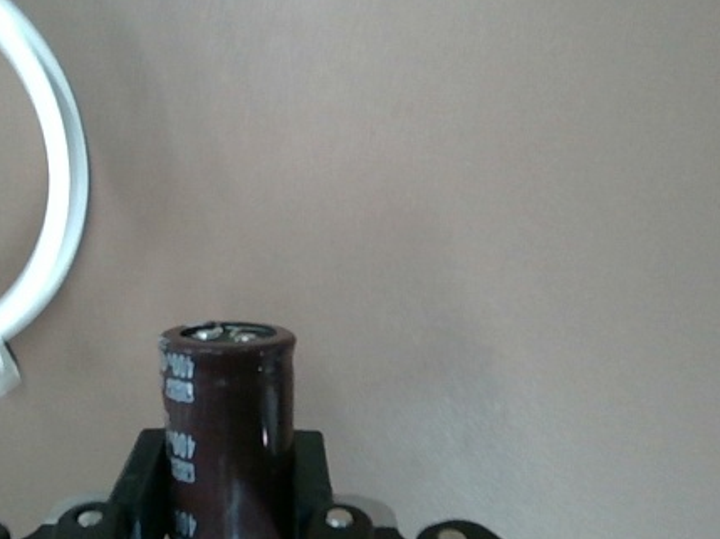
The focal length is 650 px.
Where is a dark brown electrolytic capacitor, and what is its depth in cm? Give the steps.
Location: (225, 371)
Opposite edges: (172, 479), (291, 479)
Size in the image = 291 - 172 = 119 px
Physical size ≈ 2.5 cm
Distance from the camera = focal length × physical size / size in the image = 650 × 2.5 / 119 = 13.7 cm
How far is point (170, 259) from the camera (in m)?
0.263
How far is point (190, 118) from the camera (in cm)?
25.2
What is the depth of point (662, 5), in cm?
23.8
